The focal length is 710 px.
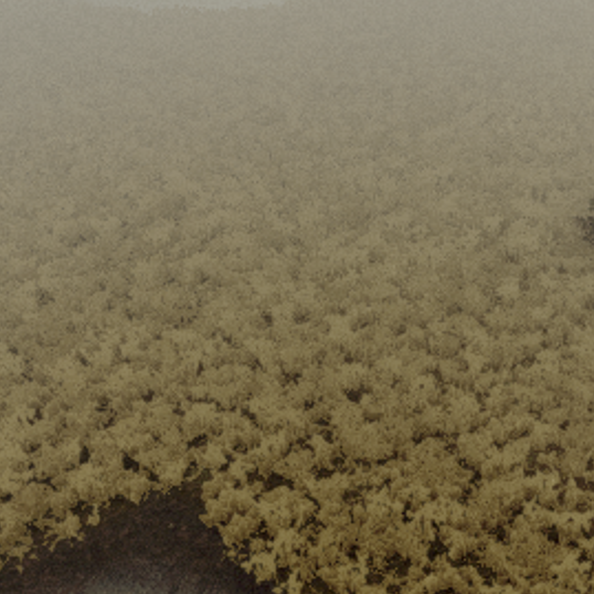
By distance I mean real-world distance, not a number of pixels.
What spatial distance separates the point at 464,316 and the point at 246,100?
54.3 ft

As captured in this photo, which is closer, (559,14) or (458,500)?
(458,500)

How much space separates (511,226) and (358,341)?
5.50 meters

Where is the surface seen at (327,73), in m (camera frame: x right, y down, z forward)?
(1.34, -8.32, 28.39)

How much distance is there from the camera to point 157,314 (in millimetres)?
15735

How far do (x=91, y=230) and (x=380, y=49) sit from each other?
18.1 m

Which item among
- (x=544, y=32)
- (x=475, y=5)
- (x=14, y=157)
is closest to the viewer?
(x=14, y=157)

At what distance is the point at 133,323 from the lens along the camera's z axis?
15287 millimetres

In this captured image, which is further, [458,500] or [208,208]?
[208,208]

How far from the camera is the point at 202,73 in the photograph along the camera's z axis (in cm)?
3073

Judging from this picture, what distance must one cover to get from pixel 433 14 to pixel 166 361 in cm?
2700

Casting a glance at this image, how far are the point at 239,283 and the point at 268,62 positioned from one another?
58.0 ft

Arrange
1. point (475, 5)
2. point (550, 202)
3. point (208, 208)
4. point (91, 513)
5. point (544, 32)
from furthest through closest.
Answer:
point (475, 5) → point (544, 32) → point (208, 208) → point (550, 202) → point (91, 513)

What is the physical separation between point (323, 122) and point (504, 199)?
8.48 m

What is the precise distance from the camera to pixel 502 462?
1043 centimetres

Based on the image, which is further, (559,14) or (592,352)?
(559,14)

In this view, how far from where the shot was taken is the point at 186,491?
1130 centimetres

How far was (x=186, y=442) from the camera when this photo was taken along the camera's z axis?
40.3ft

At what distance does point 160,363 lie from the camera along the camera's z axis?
1419cm

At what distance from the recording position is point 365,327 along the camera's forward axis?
13989mm

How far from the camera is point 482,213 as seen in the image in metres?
17.3
